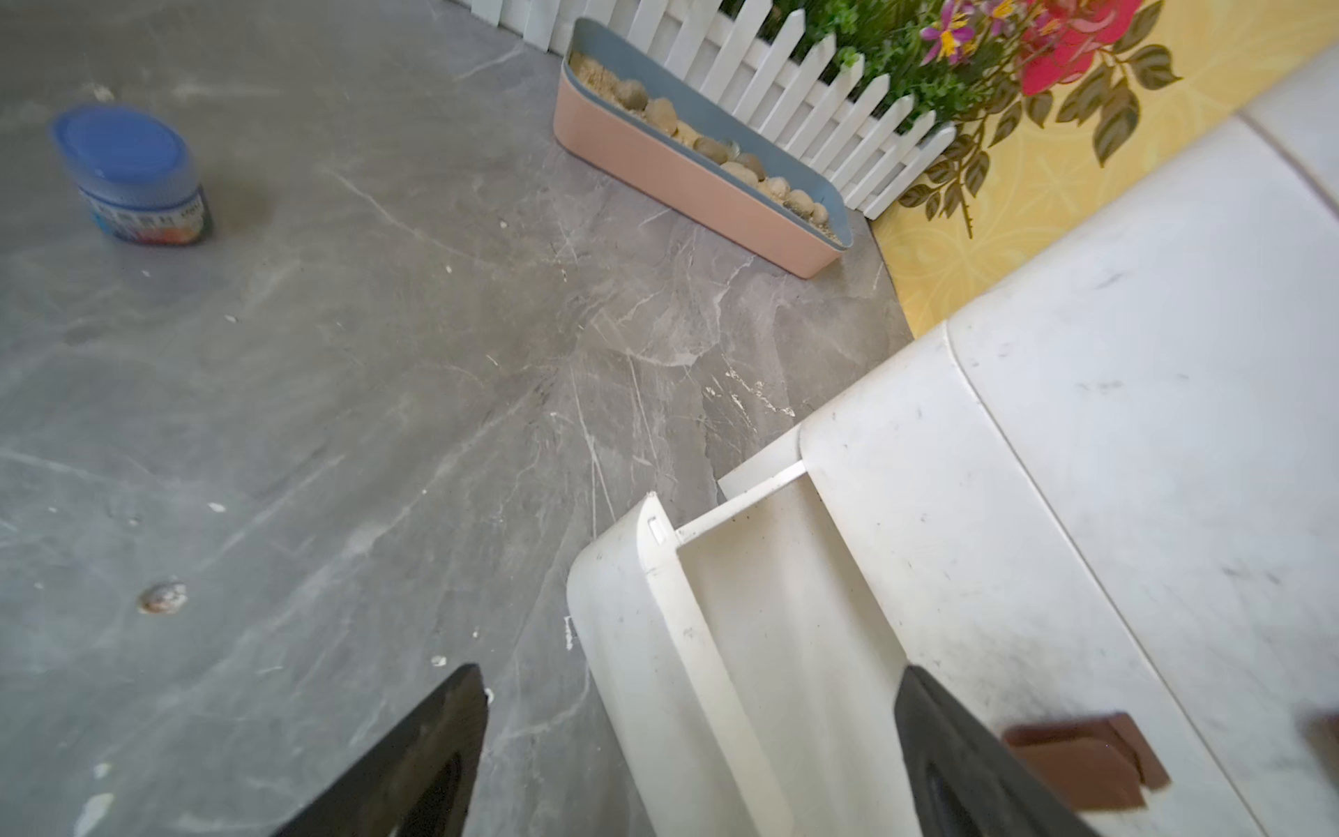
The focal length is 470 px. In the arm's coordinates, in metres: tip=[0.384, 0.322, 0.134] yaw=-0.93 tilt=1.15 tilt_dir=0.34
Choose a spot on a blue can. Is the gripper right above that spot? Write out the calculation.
Blue can: pixel (127, 158)
Where the gripper would land: (510, 720)
Offset right in the image ~ -0.176 m
Offset up in the image ~ 0.152 m
Image right, in the arm's axes = (cos(yaw), sin(yaw)) = (cos(-0.93), sin(-0.93)) = (0.598, -0.802)
Image up, in the arm's axes = (-sin(yaw), cos(yaw)) = (0.802, 0.598)
Move = offset right * image right + offset up * image up = -0.176 * (0.598, -0.802) + 0.152 * (0.802, 0.598) = (0.017, 0.232) m
Target = tip + move = (0.384, 0.322) + (0.017, 0.232) = (0.401, 0.554) m
Distance to move = sqrt(0.017**2 + 0.232**2) = 0.233 m
Lined up (within 0.02 m)? 0.233 >= 0.02, so no
